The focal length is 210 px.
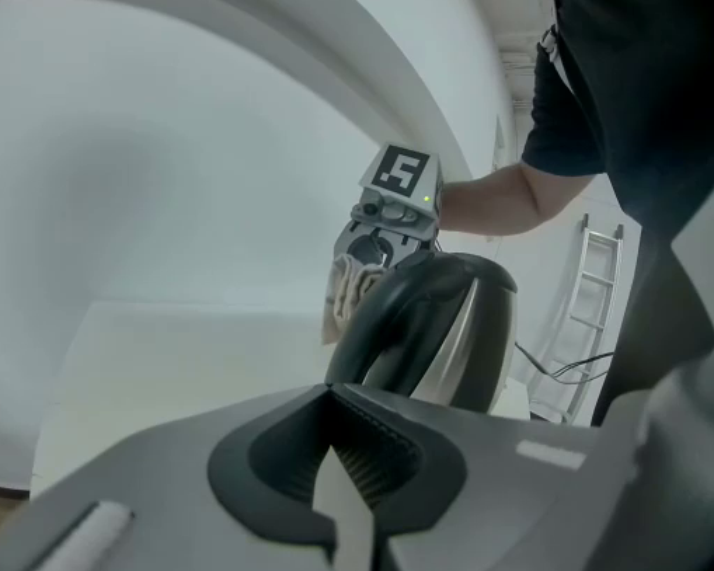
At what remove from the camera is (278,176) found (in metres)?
0.415

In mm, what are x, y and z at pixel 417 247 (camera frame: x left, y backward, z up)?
(-72, -248, 45)

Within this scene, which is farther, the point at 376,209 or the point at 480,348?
the point at 376,209

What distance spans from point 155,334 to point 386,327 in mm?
330

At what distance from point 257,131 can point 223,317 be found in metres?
0.384

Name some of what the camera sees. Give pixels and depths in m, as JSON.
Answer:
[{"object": "kettle", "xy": [441, 328], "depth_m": 0.158}, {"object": "cloth", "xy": [342, 298], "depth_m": 0.214}]

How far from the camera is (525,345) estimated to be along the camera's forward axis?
1.630 m

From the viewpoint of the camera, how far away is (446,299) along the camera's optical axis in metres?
0.156

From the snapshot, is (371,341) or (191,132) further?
(191,132)

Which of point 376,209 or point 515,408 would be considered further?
point 515,408

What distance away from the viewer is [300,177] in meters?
0.455

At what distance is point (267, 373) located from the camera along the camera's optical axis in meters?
0.260

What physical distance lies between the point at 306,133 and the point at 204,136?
0.232 meters

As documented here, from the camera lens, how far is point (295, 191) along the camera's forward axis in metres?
0.458

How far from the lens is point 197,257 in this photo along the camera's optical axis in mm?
343

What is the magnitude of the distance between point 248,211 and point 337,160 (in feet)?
0.907

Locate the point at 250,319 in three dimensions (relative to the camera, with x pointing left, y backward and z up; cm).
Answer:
(21.4, -39.1, -6.9)

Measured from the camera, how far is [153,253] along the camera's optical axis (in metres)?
0.279
